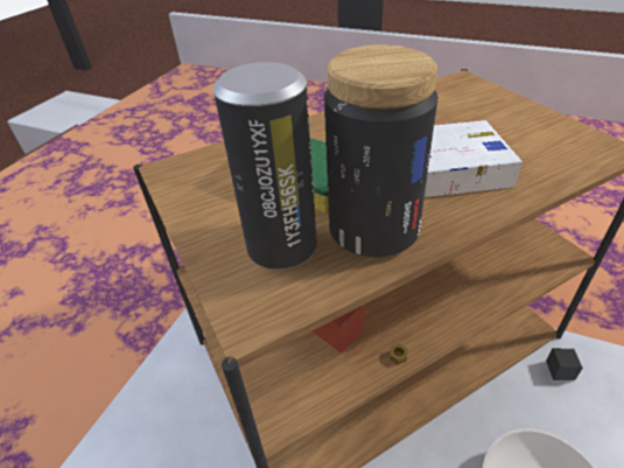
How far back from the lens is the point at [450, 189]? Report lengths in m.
Approximately 0.370 metres
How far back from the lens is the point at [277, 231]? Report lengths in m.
Approximately 0.290 metres
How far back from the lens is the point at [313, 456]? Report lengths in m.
Approximately 0.499 metres
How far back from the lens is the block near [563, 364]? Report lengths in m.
Approximately 0.535 metres
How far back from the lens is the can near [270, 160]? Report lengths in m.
Approximately 0.253 metres
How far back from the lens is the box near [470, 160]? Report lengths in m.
Approximately 0.363 metres
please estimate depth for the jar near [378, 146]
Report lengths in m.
Approximately 0.254 metres
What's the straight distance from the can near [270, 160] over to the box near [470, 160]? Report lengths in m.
Approximately 0.193 metres
